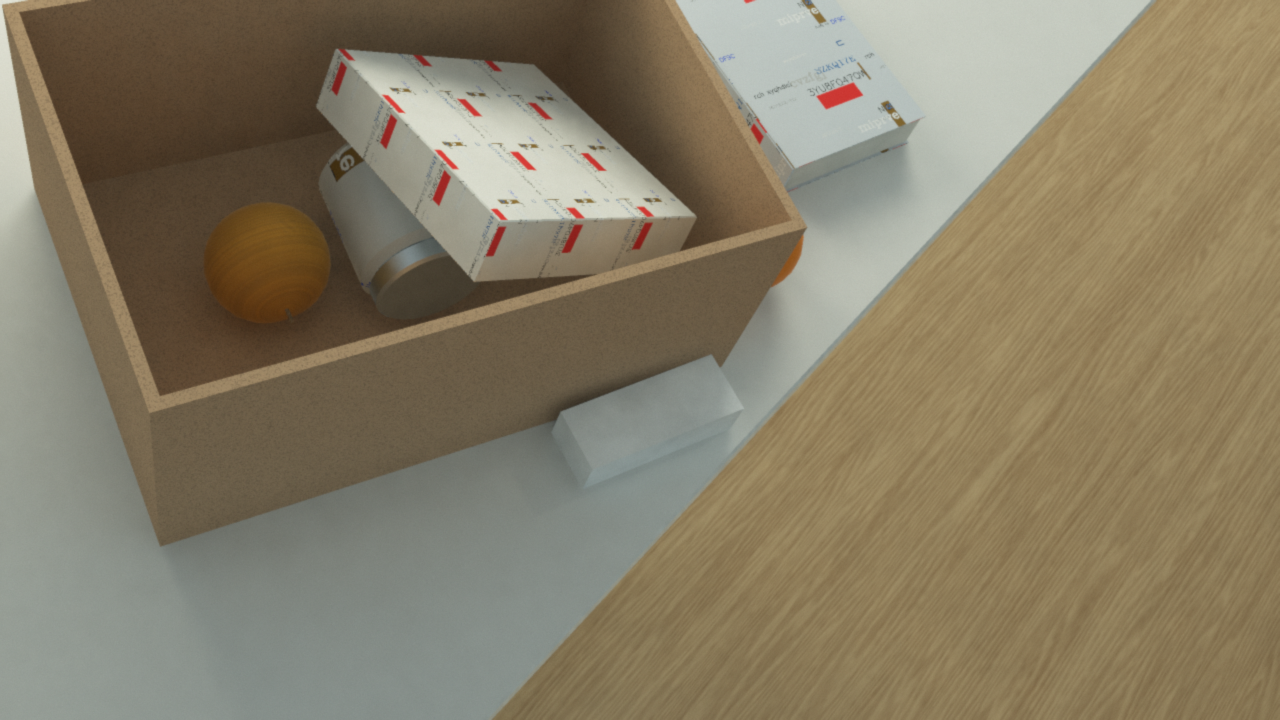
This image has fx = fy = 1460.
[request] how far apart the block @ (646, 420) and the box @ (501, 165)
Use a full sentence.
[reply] A straight line from the block @ (646, 420) to the box @ (501, 165) would be 19.1 centimeters long.
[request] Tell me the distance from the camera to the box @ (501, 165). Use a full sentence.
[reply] From where the picture was taken, the box @ (501, 165) is about 83.7 centimeters away.
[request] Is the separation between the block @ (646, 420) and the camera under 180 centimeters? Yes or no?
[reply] yes
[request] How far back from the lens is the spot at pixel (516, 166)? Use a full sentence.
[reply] Relative to the camera, the spot at pixel (516, 166) sits at a depth of 84.5 centimeters.
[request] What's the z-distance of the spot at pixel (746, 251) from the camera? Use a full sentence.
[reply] The distance between the lens and the spot at pixel (746, 251) is 83.9 centimeters.
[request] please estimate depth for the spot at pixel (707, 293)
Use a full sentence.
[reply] The photo places the spot at pixel (707, 293) at a depth of 86.8 centimeters.
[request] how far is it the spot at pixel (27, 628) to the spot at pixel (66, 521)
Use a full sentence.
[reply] The actual distance between the spot at pixel (27, 628) and the spot at pixel (66, 521) is close to 6.5 centimeters.
